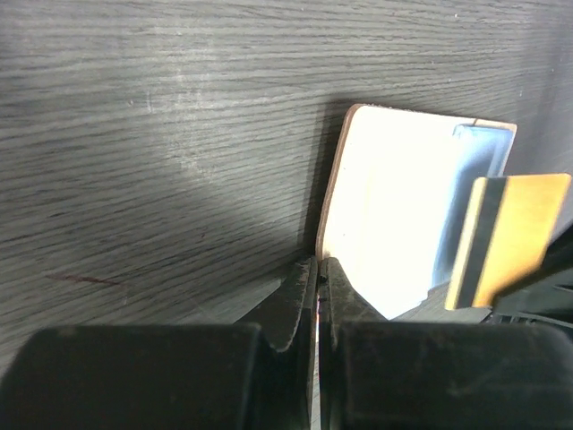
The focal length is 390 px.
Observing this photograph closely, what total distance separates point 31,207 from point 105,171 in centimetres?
1.6

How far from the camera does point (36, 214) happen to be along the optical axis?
0.284 ft

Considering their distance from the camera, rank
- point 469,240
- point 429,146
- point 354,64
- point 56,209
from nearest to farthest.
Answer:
point 56,209 < point 354,64 < point 429,146 < point 469,240

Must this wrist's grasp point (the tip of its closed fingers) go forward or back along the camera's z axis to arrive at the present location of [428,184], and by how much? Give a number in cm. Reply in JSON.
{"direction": "forward", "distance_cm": 3.2}

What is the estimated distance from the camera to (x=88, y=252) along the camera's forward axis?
97 millimetres

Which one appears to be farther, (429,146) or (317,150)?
(429,146)

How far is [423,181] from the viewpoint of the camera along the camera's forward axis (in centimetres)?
17.6

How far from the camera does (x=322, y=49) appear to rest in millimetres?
117

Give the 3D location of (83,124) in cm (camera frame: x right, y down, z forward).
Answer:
(-4.3, -1.9, 8.6)

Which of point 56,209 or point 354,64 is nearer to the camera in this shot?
point 56,209

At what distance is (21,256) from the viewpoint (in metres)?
0.088

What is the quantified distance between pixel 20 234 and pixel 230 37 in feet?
0.215

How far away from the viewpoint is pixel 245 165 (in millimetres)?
115

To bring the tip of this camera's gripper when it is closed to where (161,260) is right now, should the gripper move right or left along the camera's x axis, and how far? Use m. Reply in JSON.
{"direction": "left", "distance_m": 0.045}

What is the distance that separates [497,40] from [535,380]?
0.198m

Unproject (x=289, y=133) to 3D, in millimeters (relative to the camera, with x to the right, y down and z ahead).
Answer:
(1, -25, 121)

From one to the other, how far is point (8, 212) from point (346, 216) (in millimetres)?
103

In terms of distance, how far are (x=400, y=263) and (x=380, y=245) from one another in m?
0.025

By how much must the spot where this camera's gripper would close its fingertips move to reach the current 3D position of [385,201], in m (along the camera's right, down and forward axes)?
(0.032, -0.025, 0.013)

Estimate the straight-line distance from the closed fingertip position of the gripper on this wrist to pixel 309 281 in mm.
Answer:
35

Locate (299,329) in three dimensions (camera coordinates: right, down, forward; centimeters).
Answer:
(0.3, 2.3, 7.9)

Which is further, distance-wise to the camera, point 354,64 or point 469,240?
point 469,240

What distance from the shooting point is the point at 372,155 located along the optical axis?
0.145 m

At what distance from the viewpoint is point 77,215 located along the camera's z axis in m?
0.092

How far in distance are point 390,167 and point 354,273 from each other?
1.89 inches

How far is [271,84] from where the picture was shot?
0.363 feet

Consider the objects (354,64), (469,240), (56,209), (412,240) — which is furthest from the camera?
(469,240)
